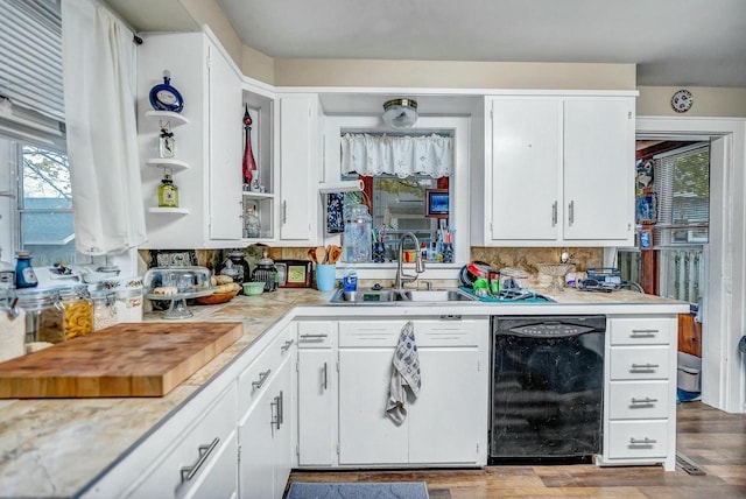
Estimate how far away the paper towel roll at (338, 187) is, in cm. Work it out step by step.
Edge pixels: (318, 187), (363, 185)
Actual size ≈ 30.1 cm
Size in the image = √((363 − 318)² + (187 − 185)²) = 45 px
Focal length ≈ 370 px
Depth = focal length × actual size / size in the image = 370 × 30.1 / 45 = 247.5 cm
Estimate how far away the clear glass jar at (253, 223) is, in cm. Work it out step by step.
Edge pixels: (252, 205), (252, 238)
Actual size ≈ 22.0 cm
Size in the image = 238 − 205 = 33 px
Depth = focal length × actual size / size in the image = 370 × 22.0 / 33 = 246.7 cm
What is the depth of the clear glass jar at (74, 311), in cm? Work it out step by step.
Edge pixels: (73, 285), (81, 335)
Actual size ≈ 16.4 cm
Size in the image = √((81 − 73)² + (335 − 285)²) = 51 px
Depth = focal length × actual size / size in the image = 370 × 16.4 / 51 = 119.0 cm
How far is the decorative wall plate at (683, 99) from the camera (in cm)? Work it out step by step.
Edge pixels: (682, 88), (682, 113)
Actual size ≈ 19.1 cm
Size in the image = 113 − 88 = 25 px
Depth = focal length × actual size / size in the image = 370 × 19.1 / 25 = 282.7 cm
